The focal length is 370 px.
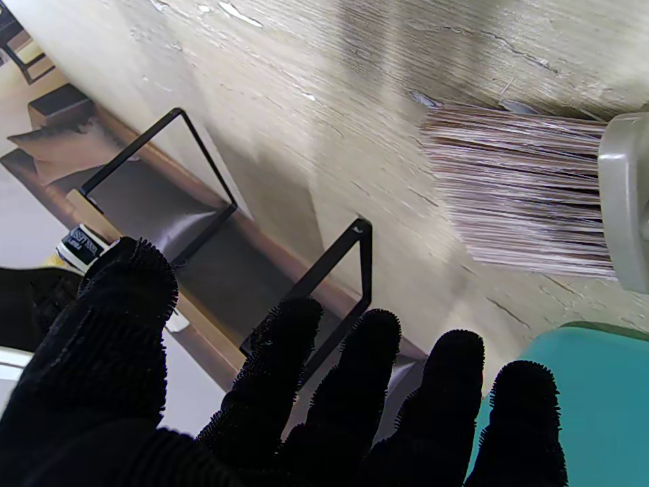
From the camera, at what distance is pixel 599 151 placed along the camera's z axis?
12.1 centimetres

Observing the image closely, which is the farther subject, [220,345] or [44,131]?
[44,131]

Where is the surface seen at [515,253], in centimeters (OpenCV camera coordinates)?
(9.6, 0.5, 19.6)

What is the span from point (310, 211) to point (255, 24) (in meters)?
0.202

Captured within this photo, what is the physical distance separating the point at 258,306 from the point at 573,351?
411 mm

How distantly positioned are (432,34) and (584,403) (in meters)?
0.190

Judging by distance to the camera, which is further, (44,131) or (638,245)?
(44,131)

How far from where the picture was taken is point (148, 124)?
0.618m

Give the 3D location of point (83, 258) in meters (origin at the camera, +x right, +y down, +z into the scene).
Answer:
(-0.211, 0.013, 0.306)

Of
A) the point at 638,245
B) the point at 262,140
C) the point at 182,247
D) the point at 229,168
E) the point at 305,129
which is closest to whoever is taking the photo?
the point at 638,245

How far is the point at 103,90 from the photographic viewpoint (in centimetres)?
65.6

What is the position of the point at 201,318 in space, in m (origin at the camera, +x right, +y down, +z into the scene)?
(-0.173, 0.105, 0.504)

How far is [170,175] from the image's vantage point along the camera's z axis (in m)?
0.641

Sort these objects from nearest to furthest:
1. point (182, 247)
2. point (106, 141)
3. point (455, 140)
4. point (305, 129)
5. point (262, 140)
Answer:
point (455, 140)
point (305, 129)
point (262, 140)
point (182, 247)
point (106, 141)

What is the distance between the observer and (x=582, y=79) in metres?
0.132

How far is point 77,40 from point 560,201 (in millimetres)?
648

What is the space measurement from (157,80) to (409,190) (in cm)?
34.8

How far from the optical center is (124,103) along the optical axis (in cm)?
63.4

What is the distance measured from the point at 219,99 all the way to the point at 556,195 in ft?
0.971

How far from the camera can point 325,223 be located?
39.3 cm

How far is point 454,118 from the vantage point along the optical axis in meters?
0.165

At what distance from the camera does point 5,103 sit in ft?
2.395

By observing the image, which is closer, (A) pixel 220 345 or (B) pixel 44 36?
(A) pixel 220 345
